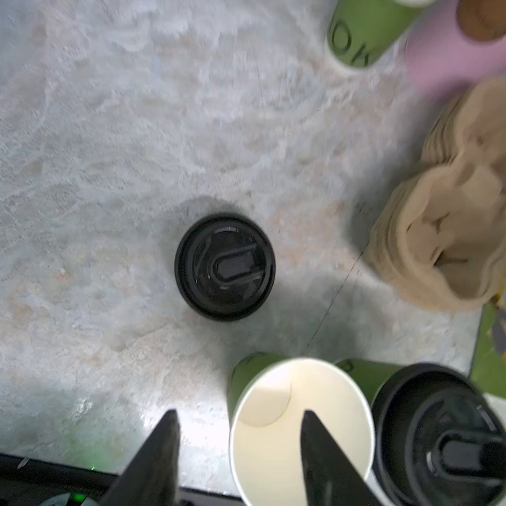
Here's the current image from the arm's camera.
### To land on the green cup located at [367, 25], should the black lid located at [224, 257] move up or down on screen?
up

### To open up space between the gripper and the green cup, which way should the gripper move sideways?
left

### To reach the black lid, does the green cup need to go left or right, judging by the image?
left

